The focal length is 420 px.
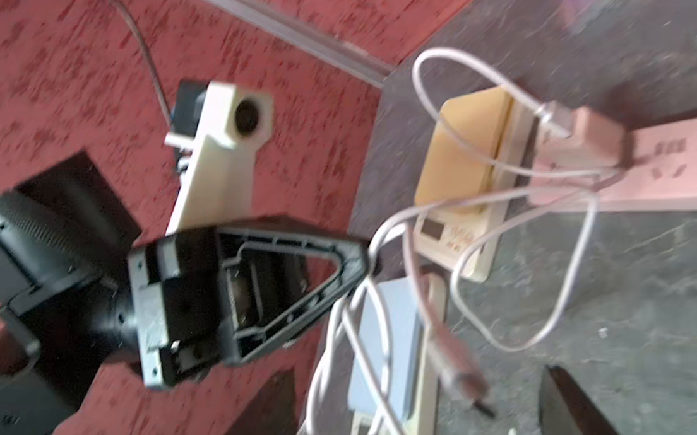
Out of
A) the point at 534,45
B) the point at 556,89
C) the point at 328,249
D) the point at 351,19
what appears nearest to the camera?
the point at 328,249

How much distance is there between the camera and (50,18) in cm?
69.5

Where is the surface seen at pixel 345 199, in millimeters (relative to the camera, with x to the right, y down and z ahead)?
(-1, -38, 842)

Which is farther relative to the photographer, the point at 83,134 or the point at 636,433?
the point at 83,134

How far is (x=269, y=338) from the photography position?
22.7 cm

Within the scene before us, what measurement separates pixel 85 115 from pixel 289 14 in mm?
371

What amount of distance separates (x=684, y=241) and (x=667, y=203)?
0.02 metres

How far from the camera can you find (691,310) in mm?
218

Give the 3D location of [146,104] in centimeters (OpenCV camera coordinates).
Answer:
(-32.4, -17.8, 73.2)

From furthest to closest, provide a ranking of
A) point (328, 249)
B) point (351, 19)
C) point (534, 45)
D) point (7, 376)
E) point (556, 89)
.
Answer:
point (351, 19) → point (534, 45) → point (556, 89) → point (7, 376) → point (328, 249)

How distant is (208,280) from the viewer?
23.0 centimetres

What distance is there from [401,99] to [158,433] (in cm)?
59.9

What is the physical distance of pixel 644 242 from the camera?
0.25 meters

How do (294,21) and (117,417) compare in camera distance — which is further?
(294,21)

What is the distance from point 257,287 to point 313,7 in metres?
0.67

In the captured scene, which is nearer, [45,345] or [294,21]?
[45,345]

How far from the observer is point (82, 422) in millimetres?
679

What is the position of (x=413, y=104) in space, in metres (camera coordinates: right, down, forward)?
(0.107, -0.173, 0.670)

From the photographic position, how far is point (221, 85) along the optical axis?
234mm

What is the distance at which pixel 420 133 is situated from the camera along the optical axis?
24.19 inches

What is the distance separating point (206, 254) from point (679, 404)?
25.5cm

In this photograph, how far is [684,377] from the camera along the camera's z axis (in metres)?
0.22

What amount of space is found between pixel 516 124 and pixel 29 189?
35.3 cm
